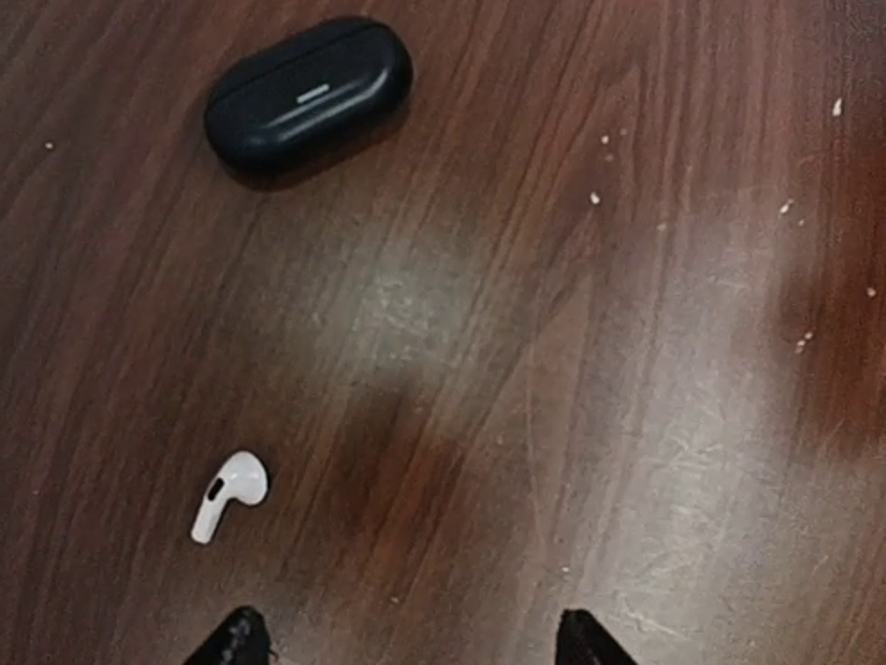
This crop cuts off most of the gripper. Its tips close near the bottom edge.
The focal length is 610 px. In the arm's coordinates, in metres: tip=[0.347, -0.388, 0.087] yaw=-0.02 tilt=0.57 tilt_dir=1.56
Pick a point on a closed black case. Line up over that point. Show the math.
Closed black case: at (311, 94)
Going straight down, the gripper lands at: (413, 545)
Gap right in the picture ≈ -0.030 m
Gap up in the picture ≈ 0.130 m
Picture right, in the arm's axes = (cos(yaw), sin(yaw)) = (cos(-0.02), sin(-0.02)) = (1.000, -0.020)
Picture up, in the arm's axes = (-sin(yaw), cos(yaw)) = (0.020, 1.000)
Move = gap right × picture right + gap up × picture up = -0.030 × (1.000, -0.020) + 0.130 × (0.020, 1.000) = (-0.027, 0.131) m
New position = tip + move = (0.347, -0.388) + (-0.027, 0.131) = (0.320, -0.257) m
Length of the move = √((-0.027)² + 0.131²) = 0.134 m
Lined up before moving (within 0.02 m)? 0.134 ≥ 0.02, so no
